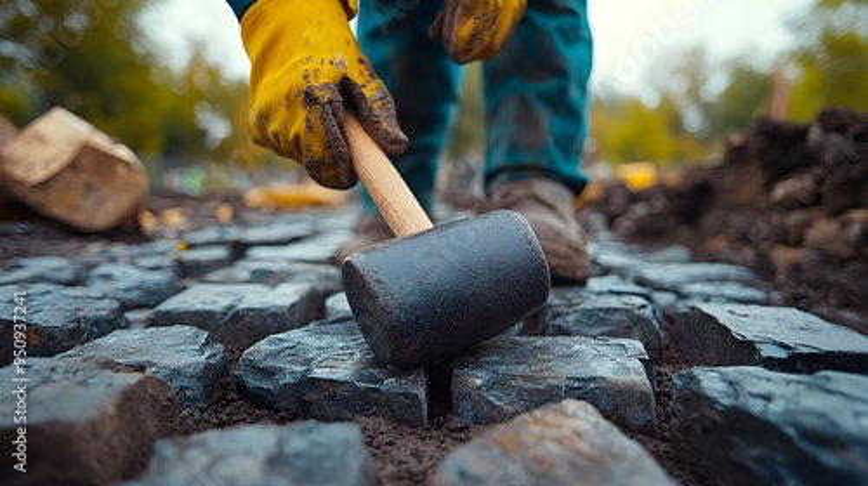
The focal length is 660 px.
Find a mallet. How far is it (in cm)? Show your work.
Location: (436, 271)
Edges: (344, 134), (507, 328)
Span in pixels = √((507 − 344)² + (328 − 134)²) = 253 px
Physical span ≈ 15.0 cm
Distance = focal length × physical span / span in pixels = 660 × 15.0 / 253 = 39.1 cm
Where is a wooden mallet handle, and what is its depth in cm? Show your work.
Location: (384, 181)
Edges: (344, 111), (415, 231)
Span in pixels = √((415 − 344)² + (231 − 111)²) = 139 px
Physical span ≈ 9.8 cm
Distance = focal length × physical span / span in pixels = 660 × 9.8 / 139 = 46.5 cm
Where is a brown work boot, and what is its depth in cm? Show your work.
Location: (549, 223)
Edges: (518, 181), (587, 278)
Span in pixels = √((587 − 518)² + (278 − 181)²) = 119 px
Physical span ≈ 11.3 cm
Distance = focal length × physical span / span in pixels = 660 × 11.3 / 119 = 62.7 cm
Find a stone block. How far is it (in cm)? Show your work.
Location: (554, 379)
Edges: (452, 377), (651, 380)
Span in pixels = √((651 − 452)² + (380 − 377)²) = 199 px
Physical span ≈ 11.5 cm
Distance = focal length × physical span / span in pixels = 660 × 11.5 / 199 = 38.1 cm
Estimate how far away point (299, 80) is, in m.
0.476
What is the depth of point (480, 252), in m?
0.399
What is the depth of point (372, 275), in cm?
37.7
